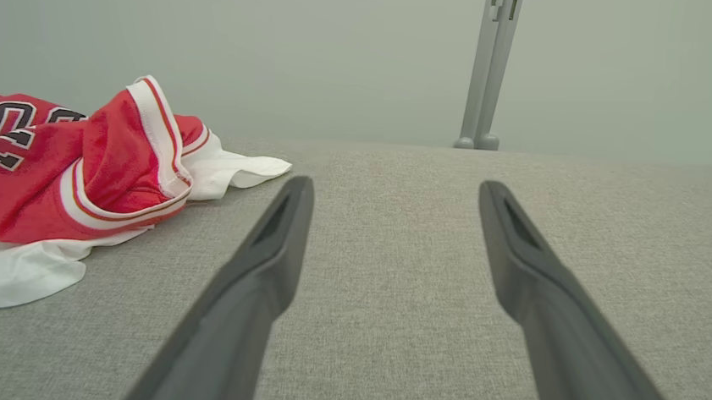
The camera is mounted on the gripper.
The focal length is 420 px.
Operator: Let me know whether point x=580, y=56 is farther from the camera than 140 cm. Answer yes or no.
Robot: no
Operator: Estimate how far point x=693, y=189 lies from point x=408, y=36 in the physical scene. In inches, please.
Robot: 18.1 in
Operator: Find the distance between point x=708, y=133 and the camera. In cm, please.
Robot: 80.2 cm
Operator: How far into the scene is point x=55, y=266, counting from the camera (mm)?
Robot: 260 mm
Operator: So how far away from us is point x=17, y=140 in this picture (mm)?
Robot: 270 mm
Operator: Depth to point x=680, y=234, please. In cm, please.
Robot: 33.5 cm
